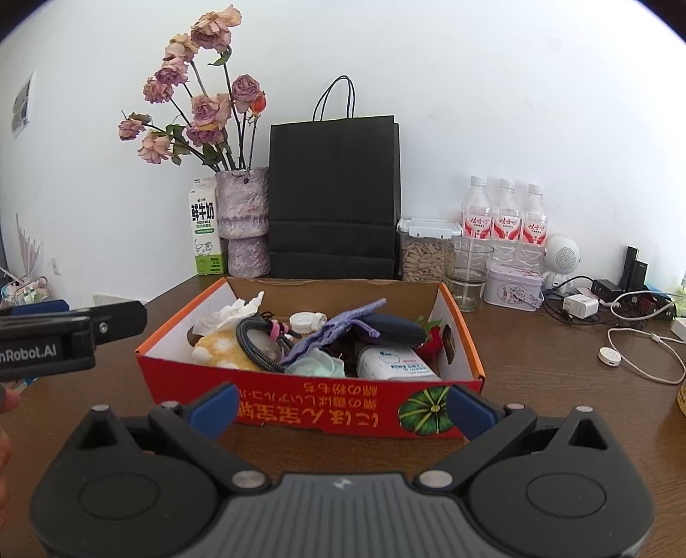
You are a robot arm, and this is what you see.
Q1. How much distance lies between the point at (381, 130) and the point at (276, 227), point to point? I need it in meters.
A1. about 0.278 meters

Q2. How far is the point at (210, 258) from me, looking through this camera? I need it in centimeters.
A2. about 70.5 centimeters

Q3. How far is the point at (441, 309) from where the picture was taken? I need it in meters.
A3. about 0.409 meters

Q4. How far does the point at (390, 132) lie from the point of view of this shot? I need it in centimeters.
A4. about 48.0 centimeters

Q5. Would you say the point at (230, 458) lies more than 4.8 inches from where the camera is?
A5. no

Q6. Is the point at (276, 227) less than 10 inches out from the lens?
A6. no

